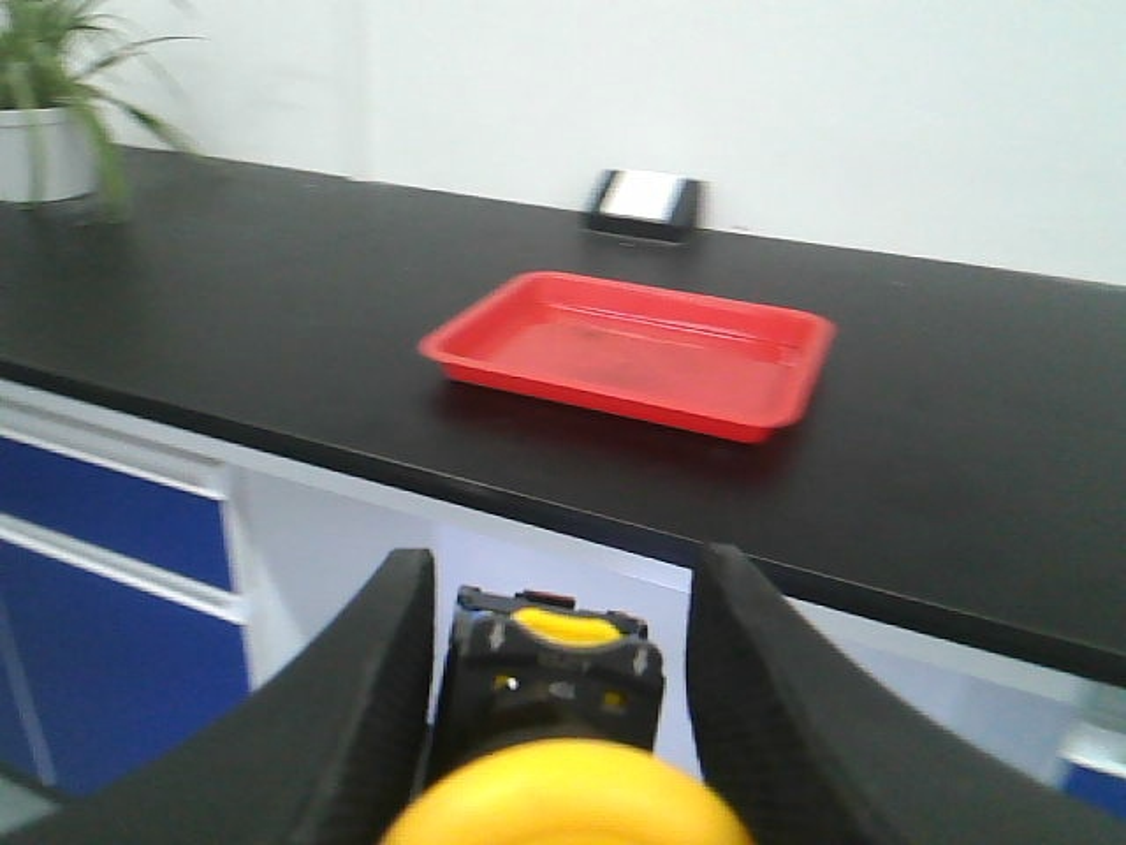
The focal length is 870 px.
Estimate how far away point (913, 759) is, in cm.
7.0
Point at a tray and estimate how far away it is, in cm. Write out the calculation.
Position in the image: (709, 365)
Edges: (447, 323), (814, 383)
Size in pixels = √((814 - 447)² + (383 - 323)²) = 372 px
Actual size ≈ 34.0 cm
Distance = focal length · actual size / size in pixels = 870 · 34.0 / 372 = 79.5 cm
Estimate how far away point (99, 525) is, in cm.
90.1
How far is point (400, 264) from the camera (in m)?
1.080
